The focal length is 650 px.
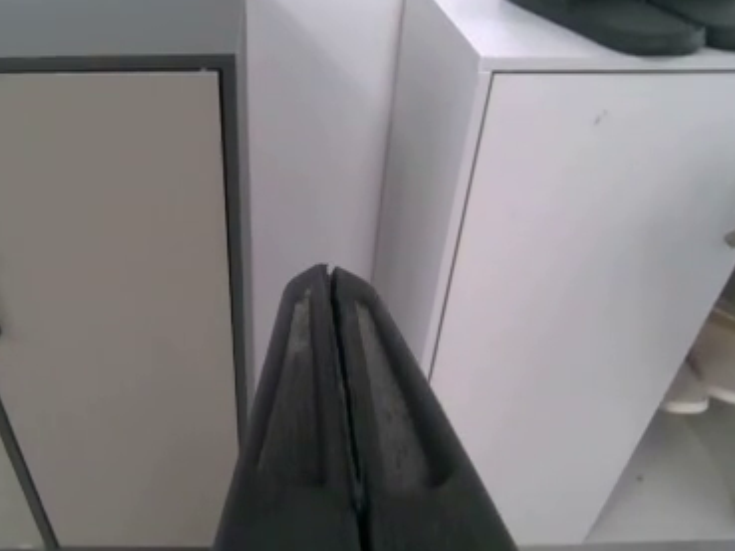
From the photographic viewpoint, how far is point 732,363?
0.916 meters

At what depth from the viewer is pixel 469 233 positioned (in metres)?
0.627

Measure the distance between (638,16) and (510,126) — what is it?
13.5 centimetres

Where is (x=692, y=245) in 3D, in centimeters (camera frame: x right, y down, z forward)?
(30.3, -2.7, 66.6)

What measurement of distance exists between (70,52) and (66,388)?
35.5cm

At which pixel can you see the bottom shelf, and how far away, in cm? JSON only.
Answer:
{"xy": [696, 508], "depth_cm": 101.5}

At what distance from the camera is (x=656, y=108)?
0.580m

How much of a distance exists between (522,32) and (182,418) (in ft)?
1.689

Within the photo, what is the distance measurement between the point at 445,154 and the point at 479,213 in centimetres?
6.4

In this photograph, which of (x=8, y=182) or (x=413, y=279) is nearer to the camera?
(x=8, y=182)

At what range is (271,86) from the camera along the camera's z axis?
2.638 feet

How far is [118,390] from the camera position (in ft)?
2.212

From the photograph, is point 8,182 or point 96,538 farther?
point 96,538

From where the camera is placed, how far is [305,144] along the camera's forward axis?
855mm

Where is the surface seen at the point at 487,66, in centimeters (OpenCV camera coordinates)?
(9.2, -16.5, 54.4)

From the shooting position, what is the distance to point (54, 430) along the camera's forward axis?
0.697 m

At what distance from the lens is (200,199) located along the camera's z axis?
562mm
